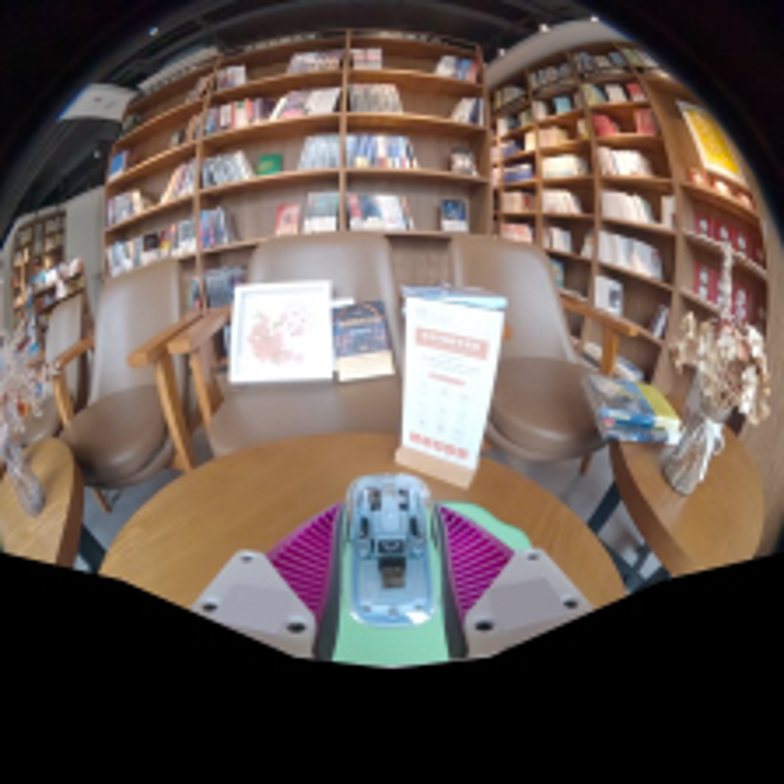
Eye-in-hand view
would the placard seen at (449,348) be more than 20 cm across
no

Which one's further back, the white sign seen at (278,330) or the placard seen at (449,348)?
white sign

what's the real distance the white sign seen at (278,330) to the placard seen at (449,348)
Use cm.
64.0

